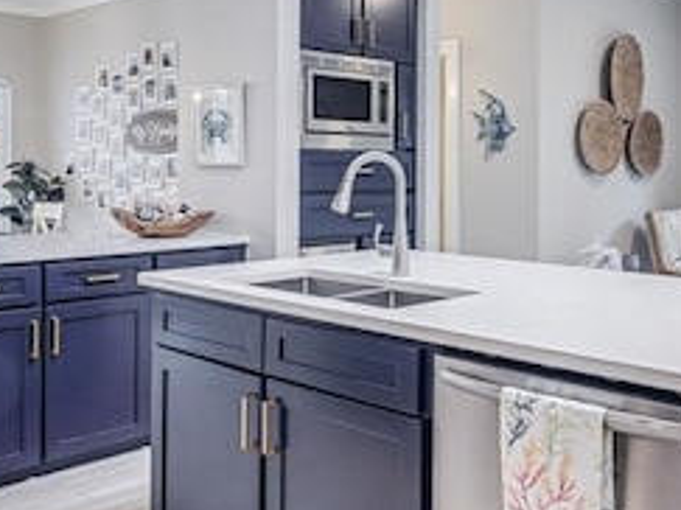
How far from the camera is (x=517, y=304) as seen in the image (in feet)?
7.01

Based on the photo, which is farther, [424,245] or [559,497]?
[424,245]

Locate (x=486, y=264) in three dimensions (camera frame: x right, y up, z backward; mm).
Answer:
(493, -28, -2928)

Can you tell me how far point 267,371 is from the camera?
2282 millimetres

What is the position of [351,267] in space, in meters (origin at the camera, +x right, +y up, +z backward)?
(0.04, -0.04, -2.88)

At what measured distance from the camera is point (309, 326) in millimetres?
2154

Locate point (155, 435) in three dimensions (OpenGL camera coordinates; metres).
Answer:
(-0.55, -0.54, -2.72)

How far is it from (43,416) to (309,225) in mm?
1431

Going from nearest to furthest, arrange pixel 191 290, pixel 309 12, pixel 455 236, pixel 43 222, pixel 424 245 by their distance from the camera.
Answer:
pixel 191 290, pixel 309 12, pixel 424 245, pixel 455 236, pixel 43 222

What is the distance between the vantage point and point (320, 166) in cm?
419

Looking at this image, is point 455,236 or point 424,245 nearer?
point 424,245

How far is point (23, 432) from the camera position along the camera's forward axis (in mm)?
3459

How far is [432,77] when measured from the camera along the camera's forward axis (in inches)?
182

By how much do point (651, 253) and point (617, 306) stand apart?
4248mm

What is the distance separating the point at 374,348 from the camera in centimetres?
199

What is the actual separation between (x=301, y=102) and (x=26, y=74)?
4.77m

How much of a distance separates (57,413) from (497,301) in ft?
6.81

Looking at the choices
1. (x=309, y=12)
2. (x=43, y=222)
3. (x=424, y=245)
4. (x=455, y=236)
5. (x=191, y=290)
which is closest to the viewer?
(x=191, y=290)

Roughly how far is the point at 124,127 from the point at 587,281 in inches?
209

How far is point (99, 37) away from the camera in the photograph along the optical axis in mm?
7358

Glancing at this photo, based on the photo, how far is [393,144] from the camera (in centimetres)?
449

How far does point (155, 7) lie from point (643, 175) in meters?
3.92

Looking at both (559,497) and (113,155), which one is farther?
(113,155)
